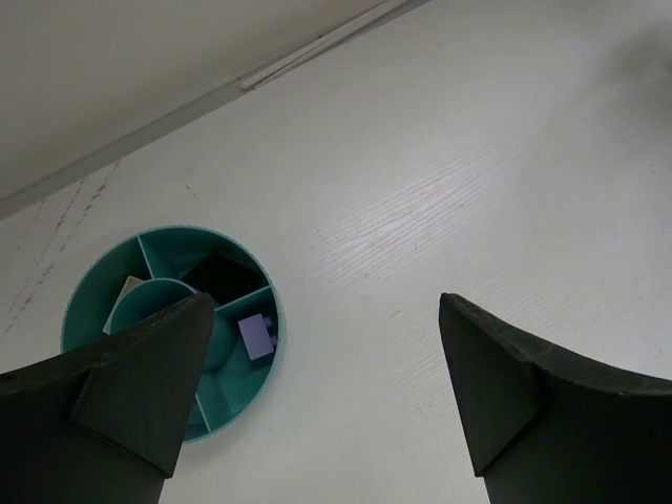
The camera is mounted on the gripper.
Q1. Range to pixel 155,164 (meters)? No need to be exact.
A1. 0.41m

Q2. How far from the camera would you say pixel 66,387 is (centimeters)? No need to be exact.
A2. 7cm

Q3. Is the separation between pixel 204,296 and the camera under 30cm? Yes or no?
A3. Yes

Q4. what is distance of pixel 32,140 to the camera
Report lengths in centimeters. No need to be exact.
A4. 38cm

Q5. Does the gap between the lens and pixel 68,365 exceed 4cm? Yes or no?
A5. Yes

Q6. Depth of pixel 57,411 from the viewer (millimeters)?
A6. 69mm

